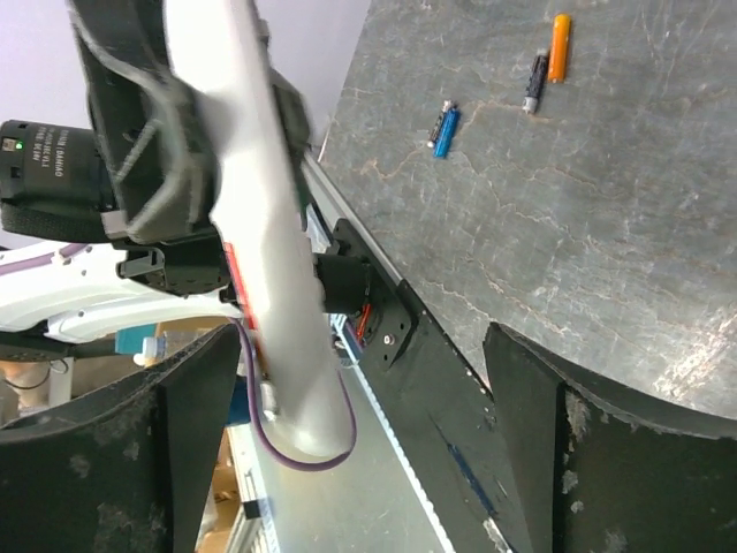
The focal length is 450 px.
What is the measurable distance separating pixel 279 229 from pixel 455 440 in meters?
0.299

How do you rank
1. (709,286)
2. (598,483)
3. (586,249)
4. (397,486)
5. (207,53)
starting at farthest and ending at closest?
(397,486) > (586,249) > (709,286) > (207,53) > (598,483)

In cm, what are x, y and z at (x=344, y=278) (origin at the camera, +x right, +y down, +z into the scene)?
(-2.2, 0.1, 45.4)

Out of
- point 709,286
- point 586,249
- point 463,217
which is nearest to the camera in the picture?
point 709,286

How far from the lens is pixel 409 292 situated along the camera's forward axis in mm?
434

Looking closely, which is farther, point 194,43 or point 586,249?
point 586,249

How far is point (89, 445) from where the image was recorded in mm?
67

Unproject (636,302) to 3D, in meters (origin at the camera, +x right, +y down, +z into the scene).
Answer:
(0.152, 0.014, 0.251)

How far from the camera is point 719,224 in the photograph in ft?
0.723

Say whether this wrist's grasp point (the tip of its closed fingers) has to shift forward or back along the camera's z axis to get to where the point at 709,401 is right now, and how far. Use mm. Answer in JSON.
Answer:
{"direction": "forward", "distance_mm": 68}

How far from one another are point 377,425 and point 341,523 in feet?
0.451

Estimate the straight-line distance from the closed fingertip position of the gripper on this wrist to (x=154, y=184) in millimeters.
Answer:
94

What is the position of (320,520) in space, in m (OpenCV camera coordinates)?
(-0.056, 0.297, 0.548)

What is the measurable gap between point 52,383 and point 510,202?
703 millimetres

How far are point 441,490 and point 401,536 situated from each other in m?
0.079

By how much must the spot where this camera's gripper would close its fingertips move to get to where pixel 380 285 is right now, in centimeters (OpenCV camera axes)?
(1.7, -1.0, 31.1)

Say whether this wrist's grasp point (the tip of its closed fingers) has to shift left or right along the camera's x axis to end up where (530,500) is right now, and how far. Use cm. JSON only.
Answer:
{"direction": "right", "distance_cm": 4.2}

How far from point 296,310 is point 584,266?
8.83 inches

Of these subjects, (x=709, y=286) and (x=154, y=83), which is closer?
(x=154, y=83)

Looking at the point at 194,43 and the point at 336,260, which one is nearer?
the point at 194,43

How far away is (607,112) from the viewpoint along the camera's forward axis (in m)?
0.275

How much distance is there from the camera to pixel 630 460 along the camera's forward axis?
0.222ft

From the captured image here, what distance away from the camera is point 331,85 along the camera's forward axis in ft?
2.119

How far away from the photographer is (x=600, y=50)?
11.08 inches

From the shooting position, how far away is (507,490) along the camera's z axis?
31.4cm

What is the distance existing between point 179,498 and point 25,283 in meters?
0.339

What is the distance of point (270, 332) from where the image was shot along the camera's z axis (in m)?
0.121
